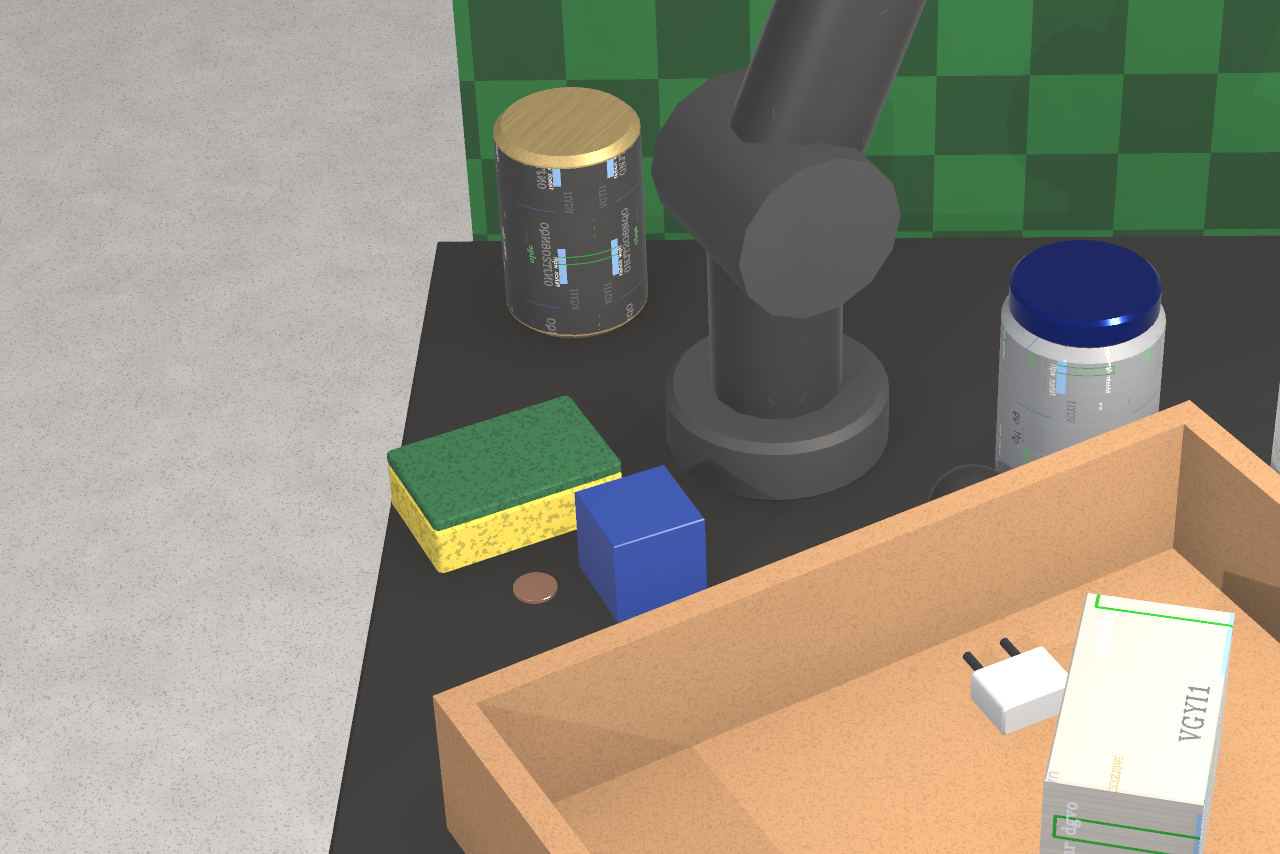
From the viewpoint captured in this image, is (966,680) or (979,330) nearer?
(966,680)

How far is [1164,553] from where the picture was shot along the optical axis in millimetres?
1379

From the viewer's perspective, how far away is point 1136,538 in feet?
4.48

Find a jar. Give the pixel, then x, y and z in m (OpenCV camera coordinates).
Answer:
[1076,348], at (0.194, -0.035, 1.333)

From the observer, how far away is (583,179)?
4.845 ft

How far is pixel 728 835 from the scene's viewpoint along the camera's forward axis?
1.25 meters

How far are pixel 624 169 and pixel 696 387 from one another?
0.405 ft

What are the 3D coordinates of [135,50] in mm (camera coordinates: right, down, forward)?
(-601, -449, 3568)

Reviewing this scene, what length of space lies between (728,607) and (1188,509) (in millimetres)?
239

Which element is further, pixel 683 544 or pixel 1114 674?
pixel 683 544

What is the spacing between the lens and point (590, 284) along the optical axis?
1.51m

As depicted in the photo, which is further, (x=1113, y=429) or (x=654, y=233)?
(x=654, y=233)

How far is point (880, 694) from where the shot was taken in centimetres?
131.1

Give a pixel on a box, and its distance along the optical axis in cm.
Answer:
(1138, 730), 117.3 cm

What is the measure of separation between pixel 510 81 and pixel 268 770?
3.117ft

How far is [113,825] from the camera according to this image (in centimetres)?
252.5

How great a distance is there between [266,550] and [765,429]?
145.9 centimetres

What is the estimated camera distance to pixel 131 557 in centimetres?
280.8

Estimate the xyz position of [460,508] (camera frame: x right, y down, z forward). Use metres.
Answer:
(-0.083, 0.038, 1.379)
